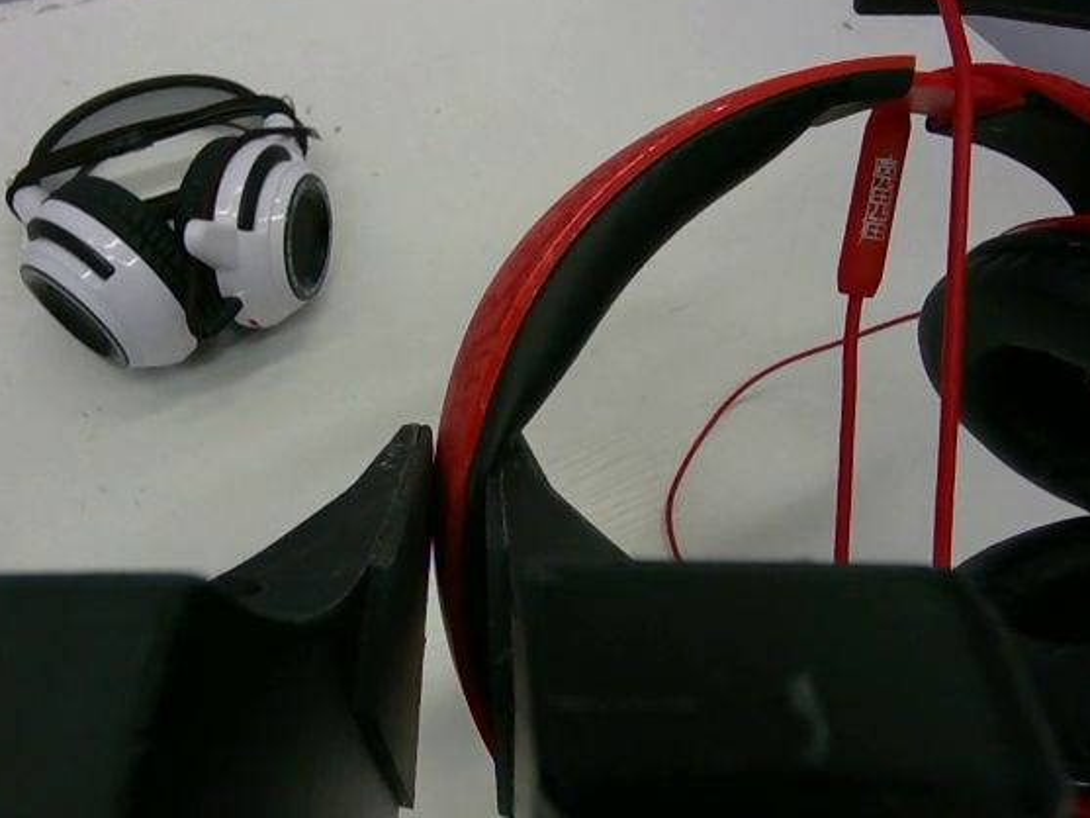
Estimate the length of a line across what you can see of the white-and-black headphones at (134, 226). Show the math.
True size ≈ 14.2 cm
Endpoints: (25, 248), (324, 189)
Size in the image = √((324 - 25)² + (248 - 189)²) = 305 px
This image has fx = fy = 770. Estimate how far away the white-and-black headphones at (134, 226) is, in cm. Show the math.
Depth = focal length × true size / size in the image = 770 × 14.2 / 305 = 35.8 cm
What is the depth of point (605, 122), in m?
0.537
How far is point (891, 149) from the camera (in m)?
0.156
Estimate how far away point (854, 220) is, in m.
0.166
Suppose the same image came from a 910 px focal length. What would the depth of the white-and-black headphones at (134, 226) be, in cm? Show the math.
Depth = focal length × true size / size in the image = 910 × 14.2 / 305 = 42.4 cm
